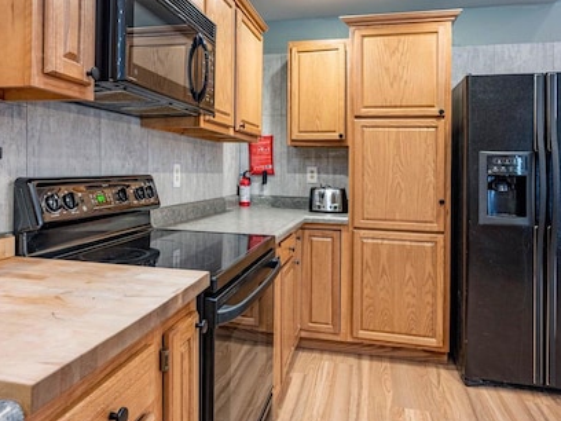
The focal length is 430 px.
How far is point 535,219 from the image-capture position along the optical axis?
2.32 m

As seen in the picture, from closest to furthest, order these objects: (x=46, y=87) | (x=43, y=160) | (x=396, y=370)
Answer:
1. (x=46, y=87)
2. (x=43, y=160)
3. (x=396, y=370)

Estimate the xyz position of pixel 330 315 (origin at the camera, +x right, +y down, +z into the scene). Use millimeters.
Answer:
(311, 657, 2812)

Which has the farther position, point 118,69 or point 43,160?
point 43,160

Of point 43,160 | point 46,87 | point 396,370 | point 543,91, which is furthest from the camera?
point 396,370

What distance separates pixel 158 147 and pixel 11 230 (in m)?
0.95

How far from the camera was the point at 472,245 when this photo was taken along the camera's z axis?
2409 mm

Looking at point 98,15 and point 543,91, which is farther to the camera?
point 543,91

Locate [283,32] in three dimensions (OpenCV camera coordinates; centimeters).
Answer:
(2, -142, 337)

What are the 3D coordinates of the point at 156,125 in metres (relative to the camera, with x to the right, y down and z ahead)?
(-0.56, -0.38, 1.91)

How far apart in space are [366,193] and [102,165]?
1.61m

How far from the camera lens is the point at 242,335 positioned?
1.40 metres

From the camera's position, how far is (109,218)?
5.13 feet

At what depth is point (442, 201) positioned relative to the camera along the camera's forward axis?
2.62 m

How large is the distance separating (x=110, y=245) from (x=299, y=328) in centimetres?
159

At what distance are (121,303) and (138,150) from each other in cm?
120

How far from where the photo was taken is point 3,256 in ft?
3.84

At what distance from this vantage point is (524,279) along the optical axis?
2.36 meters

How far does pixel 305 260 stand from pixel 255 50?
4.39 ft

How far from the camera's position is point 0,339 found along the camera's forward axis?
0.63 meters

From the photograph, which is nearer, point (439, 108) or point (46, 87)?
point (46, 87)

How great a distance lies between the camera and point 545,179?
2274 mm

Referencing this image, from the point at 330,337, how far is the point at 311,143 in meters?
1.28
